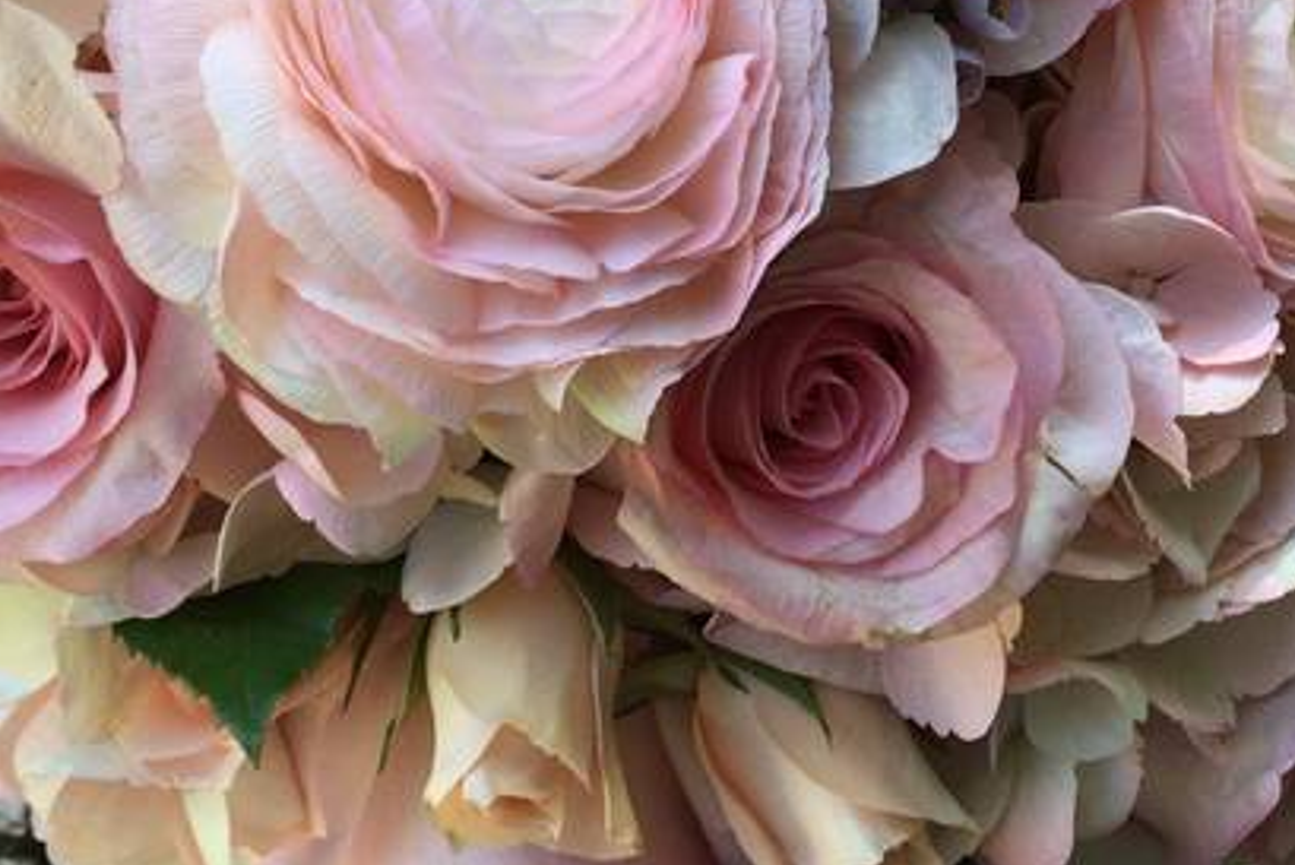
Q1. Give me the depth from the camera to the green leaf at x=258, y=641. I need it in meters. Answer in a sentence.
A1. The distance from the camera to the green leaf at x=258, y=641 is 0.434m.

